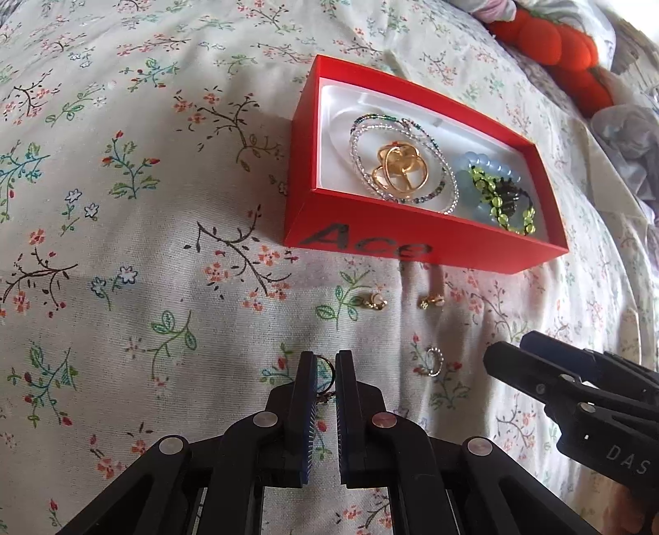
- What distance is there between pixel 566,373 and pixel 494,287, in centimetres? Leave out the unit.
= 10.1
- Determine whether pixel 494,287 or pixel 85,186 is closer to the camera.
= pixel 85,186
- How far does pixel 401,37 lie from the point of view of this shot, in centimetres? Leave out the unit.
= 27.7
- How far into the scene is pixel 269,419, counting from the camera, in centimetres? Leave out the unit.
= 7.6
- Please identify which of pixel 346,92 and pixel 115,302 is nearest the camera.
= pixel 115,302
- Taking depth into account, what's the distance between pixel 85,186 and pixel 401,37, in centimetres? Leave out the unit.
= 36.5
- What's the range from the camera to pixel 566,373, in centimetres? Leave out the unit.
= 10.1
